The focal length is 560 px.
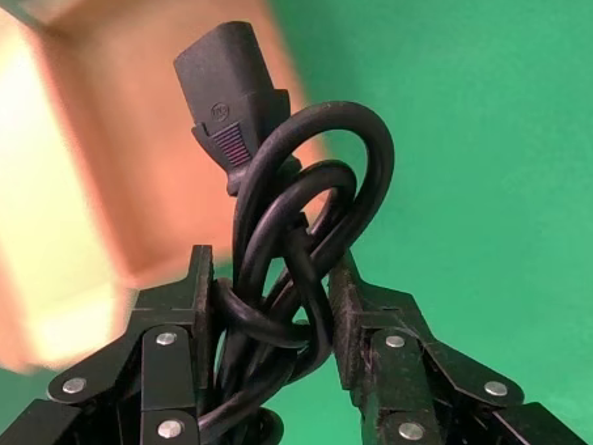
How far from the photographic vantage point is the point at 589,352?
1.322 feet

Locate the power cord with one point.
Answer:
[279,223]

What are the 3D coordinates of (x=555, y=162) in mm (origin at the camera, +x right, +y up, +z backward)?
(160, 36, -381)

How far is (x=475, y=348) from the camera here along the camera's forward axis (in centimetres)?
42.3

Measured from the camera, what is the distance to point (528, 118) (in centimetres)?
37.9

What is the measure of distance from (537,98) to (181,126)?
0.247 meters

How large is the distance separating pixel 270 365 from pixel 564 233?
0.989ft

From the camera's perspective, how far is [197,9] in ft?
1.372

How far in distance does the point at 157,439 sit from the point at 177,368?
0.018 m

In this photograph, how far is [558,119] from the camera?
375mm

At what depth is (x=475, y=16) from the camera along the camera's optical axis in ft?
1.222

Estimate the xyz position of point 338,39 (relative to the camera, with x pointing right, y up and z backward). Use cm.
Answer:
(2.6, 12.4, -39.8)

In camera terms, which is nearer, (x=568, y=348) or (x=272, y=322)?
(x=272, y=322)

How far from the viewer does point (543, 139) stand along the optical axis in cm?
37.9

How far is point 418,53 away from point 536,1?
68 millimetres

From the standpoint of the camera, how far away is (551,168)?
15.04 inches
